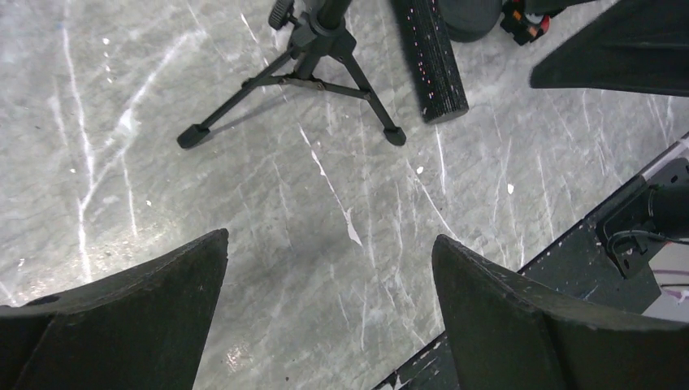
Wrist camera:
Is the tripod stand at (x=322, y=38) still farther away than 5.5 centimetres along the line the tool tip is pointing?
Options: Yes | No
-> Yes
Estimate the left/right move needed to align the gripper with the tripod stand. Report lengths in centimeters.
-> 0.8 centimetres left.
